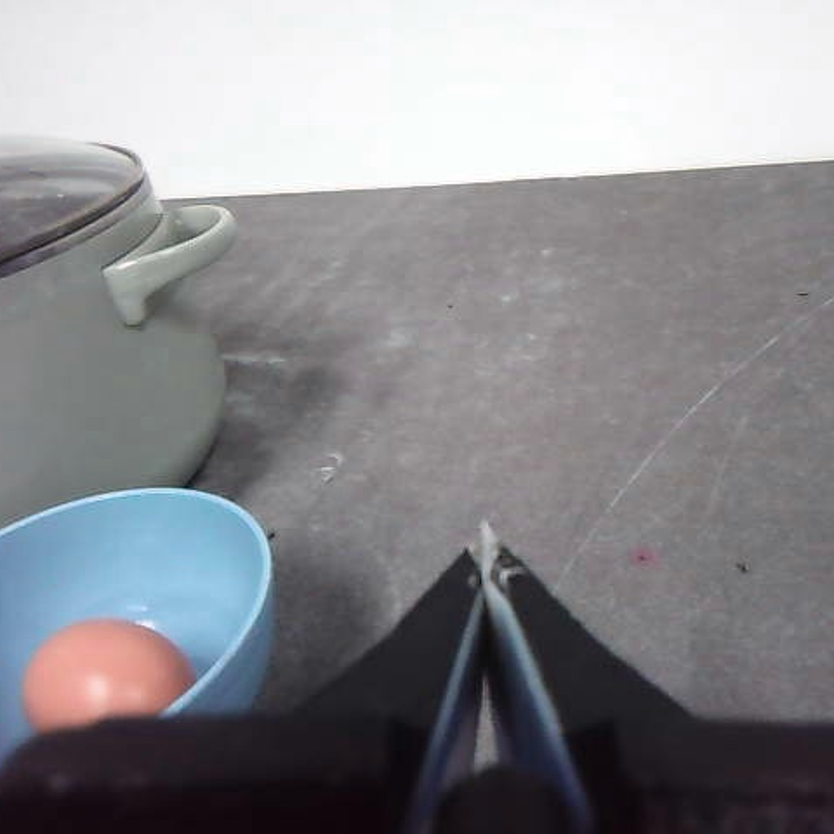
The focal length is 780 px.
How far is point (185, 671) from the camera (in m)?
0.24
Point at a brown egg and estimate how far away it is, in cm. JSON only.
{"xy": [106, 673], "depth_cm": 23.6}
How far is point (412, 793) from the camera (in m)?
0.07
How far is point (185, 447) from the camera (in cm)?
34.5
